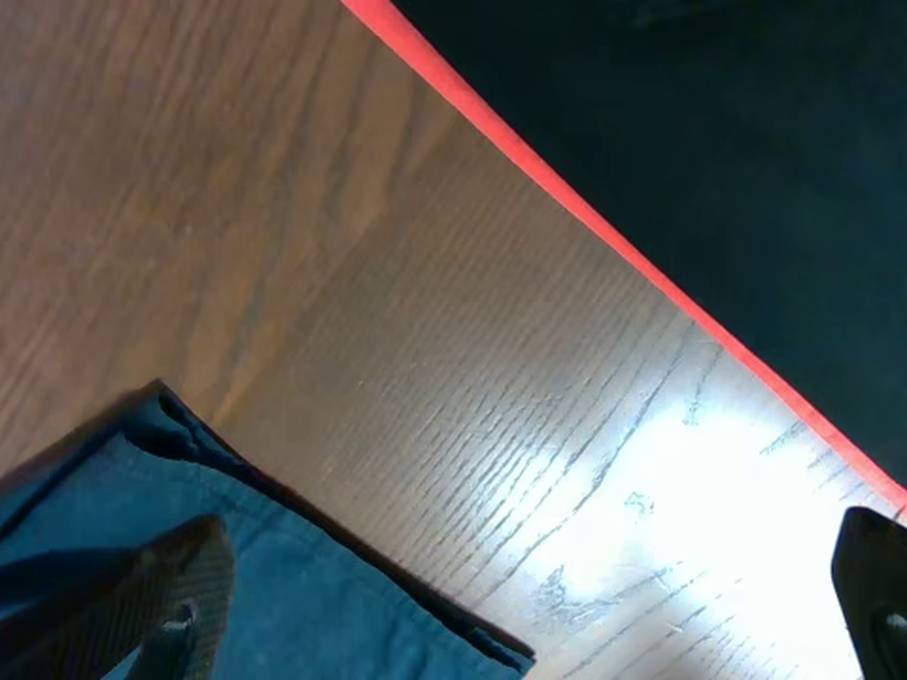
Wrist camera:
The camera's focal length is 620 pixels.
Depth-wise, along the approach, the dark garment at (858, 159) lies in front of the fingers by 7.8in.
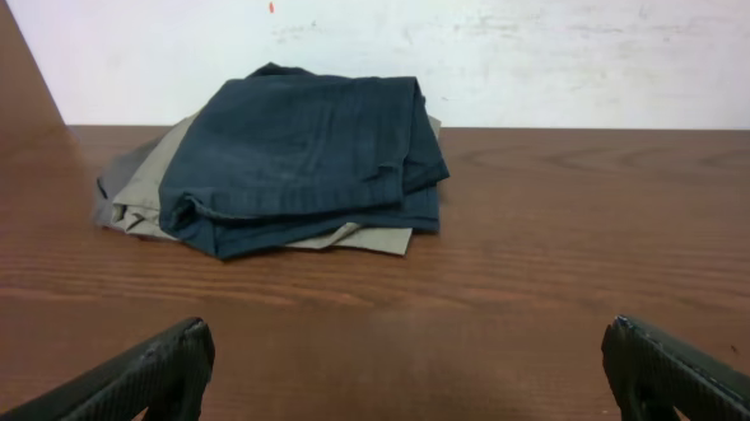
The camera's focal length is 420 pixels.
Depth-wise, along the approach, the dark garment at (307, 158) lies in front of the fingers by 11.4in.
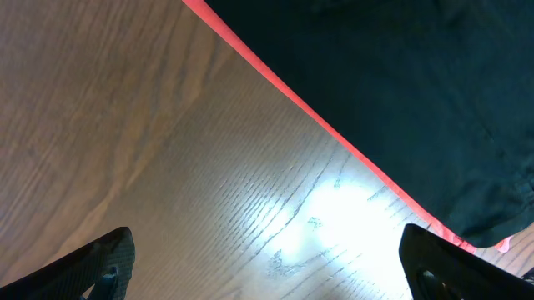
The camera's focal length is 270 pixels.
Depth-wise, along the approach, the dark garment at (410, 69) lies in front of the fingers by 7.8in.
